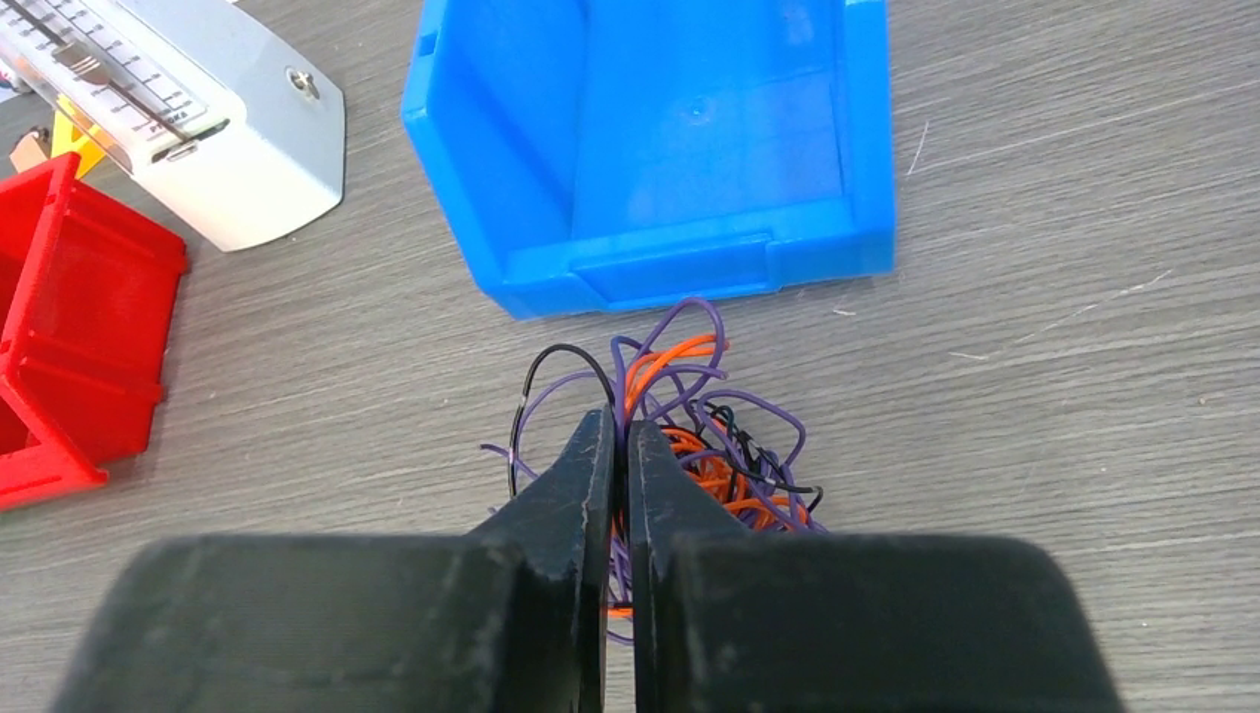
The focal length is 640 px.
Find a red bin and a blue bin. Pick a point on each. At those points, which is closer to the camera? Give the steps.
Red bin: pixel (94, 263), depth ≈ 34.9 cm
Blue bin: pixel (654, 134), depth ≈ 31.5 cm
Compare the depths: 31.5 < 34.9
Closer: blue bin
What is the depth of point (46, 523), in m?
0.363
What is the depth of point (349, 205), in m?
0.378
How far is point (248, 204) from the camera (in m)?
0.364
